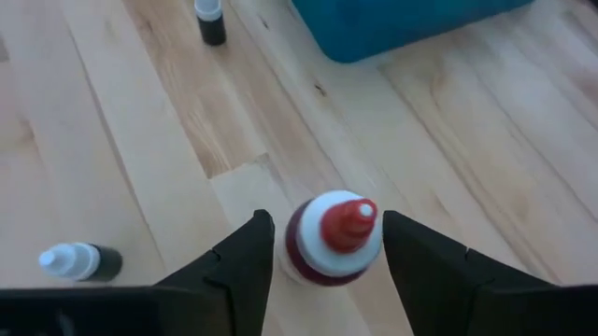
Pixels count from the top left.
(1) If this photo were rotated a full 360 degrees, would the small dark-filled bottle at 83,263 end up to the left or right of the red-topped food coloring bottle at 334,237?
Solution: left
(2) Which of the image's two halves, left or right, should you print if you want the small dark-filled bottle at 83,263 out of the print?
Solution: right
